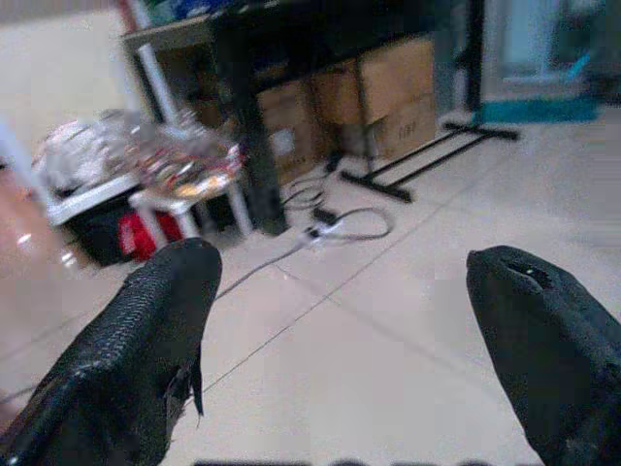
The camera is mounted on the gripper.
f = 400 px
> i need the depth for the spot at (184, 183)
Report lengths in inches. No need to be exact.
45in
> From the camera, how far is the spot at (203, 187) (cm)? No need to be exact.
113cm
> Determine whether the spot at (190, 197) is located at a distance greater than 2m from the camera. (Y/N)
N
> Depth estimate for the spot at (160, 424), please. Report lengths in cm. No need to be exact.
7cm
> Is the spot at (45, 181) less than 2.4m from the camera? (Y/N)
Y
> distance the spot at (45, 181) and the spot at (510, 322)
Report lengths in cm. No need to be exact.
156cm
